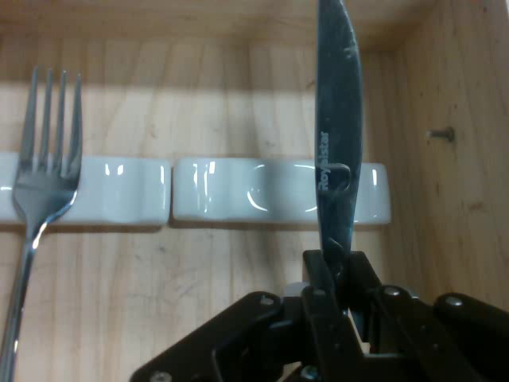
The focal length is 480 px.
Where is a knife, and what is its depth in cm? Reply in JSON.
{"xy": [337, 143], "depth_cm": 17.5}
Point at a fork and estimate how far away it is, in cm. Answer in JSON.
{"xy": [44, 183], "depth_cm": 22.6}
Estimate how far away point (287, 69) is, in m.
0.28
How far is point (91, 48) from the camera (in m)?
0.26
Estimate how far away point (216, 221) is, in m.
0.24
